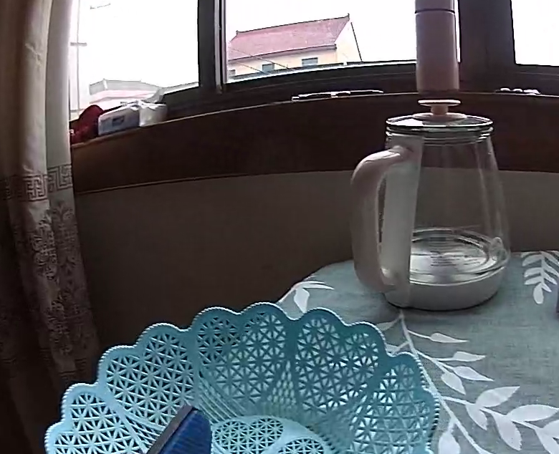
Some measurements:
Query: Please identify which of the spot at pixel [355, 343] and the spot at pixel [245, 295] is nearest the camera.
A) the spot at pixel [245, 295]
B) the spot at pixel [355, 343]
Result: B
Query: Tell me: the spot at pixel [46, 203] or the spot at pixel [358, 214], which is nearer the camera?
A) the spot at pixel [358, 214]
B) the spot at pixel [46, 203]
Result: A
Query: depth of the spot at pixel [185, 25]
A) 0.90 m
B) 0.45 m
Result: A
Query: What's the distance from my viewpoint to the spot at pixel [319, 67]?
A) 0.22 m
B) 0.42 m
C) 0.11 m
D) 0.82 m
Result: D
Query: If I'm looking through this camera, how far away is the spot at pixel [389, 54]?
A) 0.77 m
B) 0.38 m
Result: A
